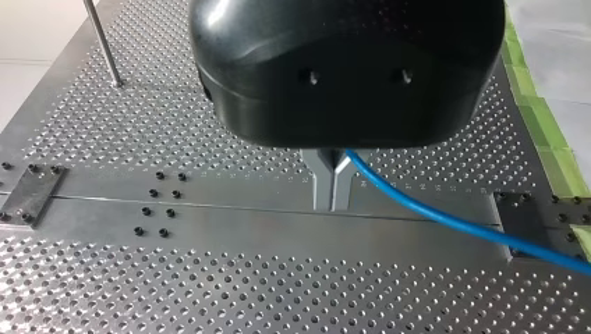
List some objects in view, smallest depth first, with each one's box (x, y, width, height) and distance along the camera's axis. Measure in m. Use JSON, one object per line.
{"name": "green tape", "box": [502, 13, 89, 185], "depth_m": 0.589}
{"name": "metal rod", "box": [84, 0, 39, 88], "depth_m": 0.621}

